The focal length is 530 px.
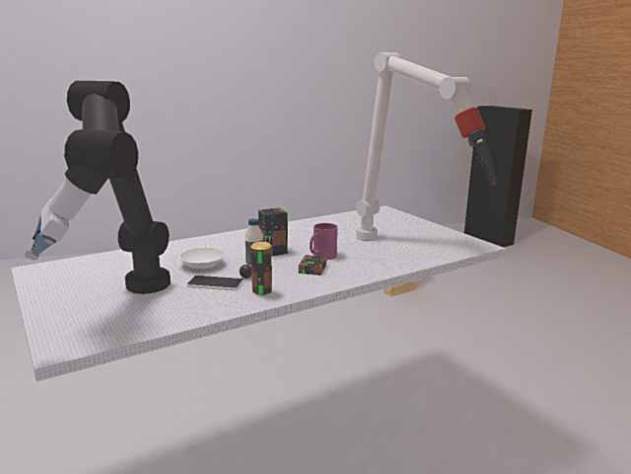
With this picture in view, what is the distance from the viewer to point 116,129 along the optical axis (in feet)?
3.48

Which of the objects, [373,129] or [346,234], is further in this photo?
[346,234]

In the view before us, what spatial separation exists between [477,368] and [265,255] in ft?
5.25

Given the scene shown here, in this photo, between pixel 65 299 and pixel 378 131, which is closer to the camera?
pixel 65 299

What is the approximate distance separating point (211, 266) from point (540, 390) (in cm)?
166.8

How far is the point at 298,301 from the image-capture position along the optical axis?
1365 millimetres

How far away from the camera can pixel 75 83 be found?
1162 millimetres

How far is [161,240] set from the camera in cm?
139.6

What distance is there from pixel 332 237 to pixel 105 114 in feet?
2.54

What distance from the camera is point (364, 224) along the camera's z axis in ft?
5.97

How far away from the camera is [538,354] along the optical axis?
8.793ft

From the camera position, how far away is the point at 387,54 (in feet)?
5.22

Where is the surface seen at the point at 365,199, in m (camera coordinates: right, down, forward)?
(0.168, -0.125, 1.792)

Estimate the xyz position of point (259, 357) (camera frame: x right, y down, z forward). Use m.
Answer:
(-0.274, 0.594, 2.613)

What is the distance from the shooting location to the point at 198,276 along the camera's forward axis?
4.903 feet

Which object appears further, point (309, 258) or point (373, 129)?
point (373, 129)

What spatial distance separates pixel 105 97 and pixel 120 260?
2.087 feet
